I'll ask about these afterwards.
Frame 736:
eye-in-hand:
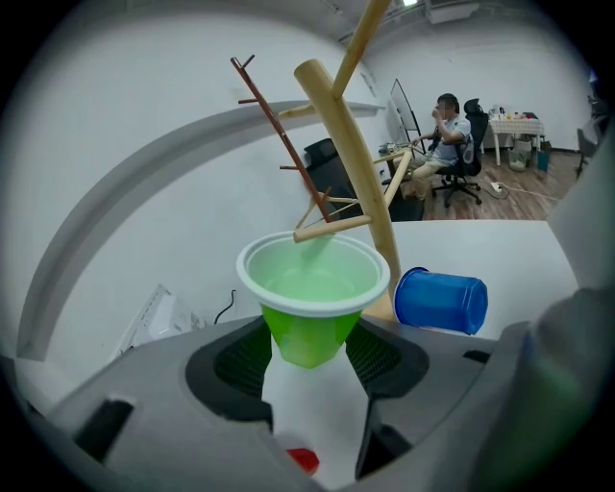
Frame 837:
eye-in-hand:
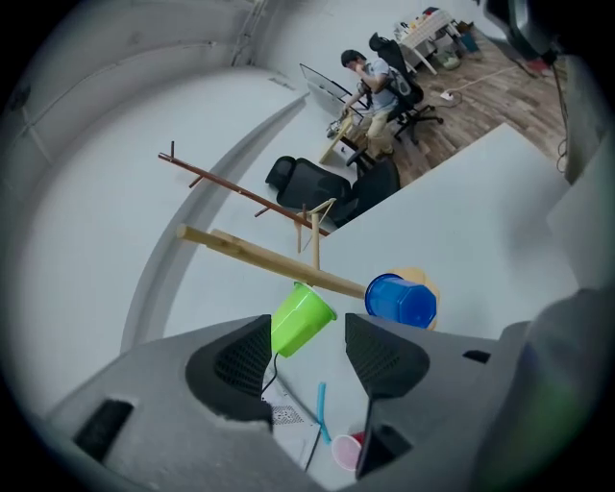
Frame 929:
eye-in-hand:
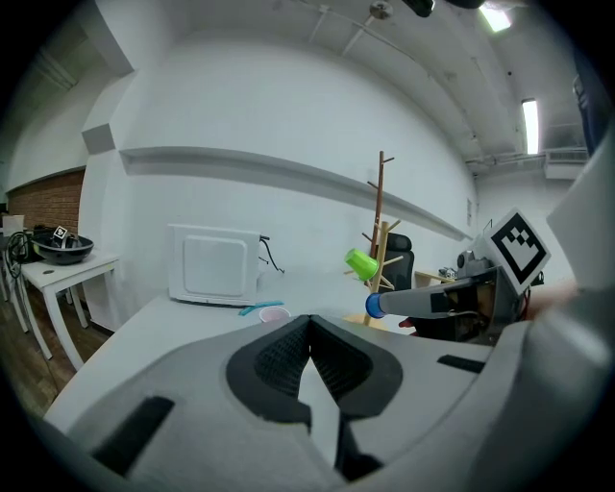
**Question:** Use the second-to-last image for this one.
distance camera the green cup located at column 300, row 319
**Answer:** About 14.3 cm from the camera.

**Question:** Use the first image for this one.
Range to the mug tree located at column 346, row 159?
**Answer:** Estimated at 9.2 cm.

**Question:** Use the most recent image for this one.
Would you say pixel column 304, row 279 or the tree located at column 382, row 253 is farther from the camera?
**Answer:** That's pixel column 304, row 279.

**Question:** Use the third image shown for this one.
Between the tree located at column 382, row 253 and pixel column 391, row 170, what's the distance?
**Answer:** 120.5 cm

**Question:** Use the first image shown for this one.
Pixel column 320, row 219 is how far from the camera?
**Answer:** That's 90.0 cm.

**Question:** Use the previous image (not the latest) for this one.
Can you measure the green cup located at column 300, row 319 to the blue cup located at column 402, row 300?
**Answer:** About 10.5 cm.

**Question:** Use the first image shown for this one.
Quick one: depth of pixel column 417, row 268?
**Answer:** Roughly 14.7 cm from the viewpoint.

